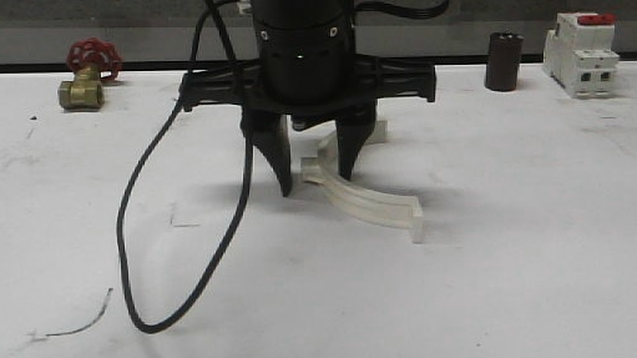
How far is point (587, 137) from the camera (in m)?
0.506
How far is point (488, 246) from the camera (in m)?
0.380
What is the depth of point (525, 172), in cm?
45.9
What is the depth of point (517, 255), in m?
0.372
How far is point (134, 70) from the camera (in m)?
0.660
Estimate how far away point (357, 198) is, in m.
0.402
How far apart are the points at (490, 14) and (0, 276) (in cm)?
50.2
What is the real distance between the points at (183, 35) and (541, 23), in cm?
38.0
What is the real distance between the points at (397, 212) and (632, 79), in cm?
37.2
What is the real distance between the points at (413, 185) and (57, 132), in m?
0.306
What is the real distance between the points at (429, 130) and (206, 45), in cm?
26.5
